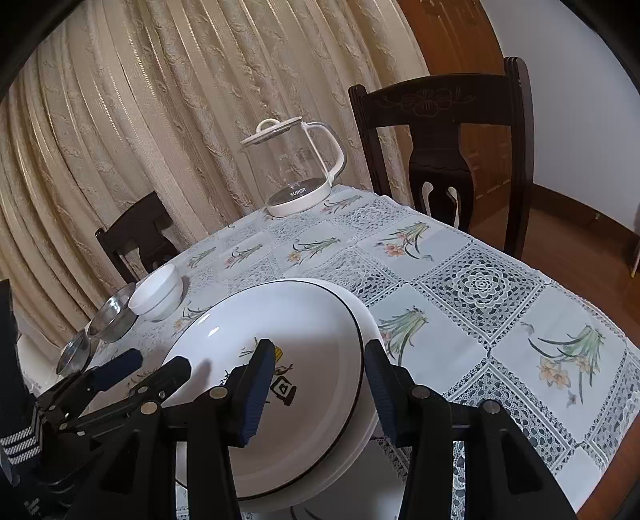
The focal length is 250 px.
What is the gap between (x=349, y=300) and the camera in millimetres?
151

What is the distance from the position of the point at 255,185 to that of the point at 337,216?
0.55 meters

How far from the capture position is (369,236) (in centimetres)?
31.7

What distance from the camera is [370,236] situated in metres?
0.32

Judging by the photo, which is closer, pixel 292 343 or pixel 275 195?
pixel 292 343

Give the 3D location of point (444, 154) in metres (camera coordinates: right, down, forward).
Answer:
(0.230, -0.239, 0.375)

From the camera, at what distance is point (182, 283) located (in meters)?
0.37

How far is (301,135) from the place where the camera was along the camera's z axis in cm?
43.4

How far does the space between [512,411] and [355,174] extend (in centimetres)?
91.8

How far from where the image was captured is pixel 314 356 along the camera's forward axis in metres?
0.17

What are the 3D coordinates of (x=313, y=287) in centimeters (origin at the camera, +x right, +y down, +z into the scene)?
(-0.6, 0.4, 17.4)

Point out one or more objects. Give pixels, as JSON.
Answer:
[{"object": "kettle", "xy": [293, 159]}, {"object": "striped sleeve", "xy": [17, 444]}]

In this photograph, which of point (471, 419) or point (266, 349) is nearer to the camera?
point (471, 419)

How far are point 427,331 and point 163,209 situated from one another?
0.86 meters

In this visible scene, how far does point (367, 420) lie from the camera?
0.328 feet

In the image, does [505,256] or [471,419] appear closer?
[471,419]

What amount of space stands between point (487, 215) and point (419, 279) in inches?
68.37

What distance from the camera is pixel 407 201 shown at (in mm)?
992
